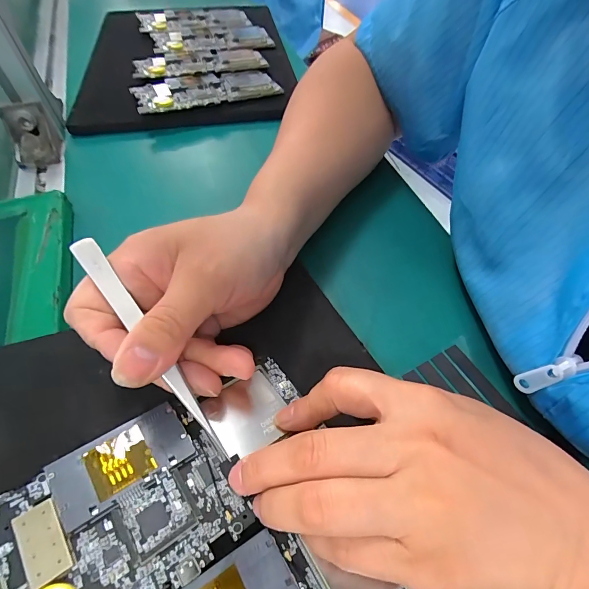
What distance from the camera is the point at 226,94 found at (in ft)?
1.32

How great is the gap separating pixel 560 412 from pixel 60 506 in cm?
23.8

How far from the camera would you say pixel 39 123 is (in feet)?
1.15

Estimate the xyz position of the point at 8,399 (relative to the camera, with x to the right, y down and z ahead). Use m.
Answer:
(-0.144, 0.054, 0.184)

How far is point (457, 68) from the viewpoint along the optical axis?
24.6 centimetres

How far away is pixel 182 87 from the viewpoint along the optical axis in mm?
406

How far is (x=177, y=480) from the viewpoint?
164 millimetres

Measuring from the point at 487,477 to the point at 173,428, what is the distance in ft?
0.46

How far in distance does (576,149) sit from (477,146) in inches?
2.12

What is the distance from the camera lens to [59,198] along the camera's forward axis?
0.975ft

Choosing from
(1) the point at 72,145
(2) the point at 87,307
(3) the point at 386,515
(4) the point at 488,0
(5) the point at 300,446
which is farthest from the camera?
(1) the point at 72,145

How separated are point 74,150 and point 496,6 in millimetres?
374

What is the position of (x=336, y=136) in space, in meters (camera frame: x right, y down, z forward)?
(0.032, -0.114, 0.264)

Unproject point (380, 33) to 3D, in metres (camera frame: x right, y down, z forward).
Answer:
(0.067, -0.198, 0.280)

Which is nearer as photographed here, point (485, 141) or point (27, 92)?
point (485, 141)

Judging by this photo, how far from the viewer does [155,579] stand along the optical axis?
138mm

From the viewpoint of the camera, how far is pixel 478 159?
0.22 m

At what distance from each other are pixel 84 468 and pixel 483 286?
246 mm

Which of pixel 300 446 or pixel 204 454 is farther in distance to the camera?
pixel 204 454

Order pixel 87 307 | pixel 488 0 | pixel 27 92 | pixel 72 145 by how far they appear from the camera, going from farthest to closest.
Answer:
pixel 72 145 → pixel 27 92 → pixel 488 0 → pixel 87 307

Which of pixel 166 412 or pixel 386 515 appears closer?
pixel 386 515

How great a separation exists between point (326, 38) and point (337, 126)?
3.389 feet

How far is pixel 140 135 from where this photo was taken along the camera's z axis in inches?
15.01
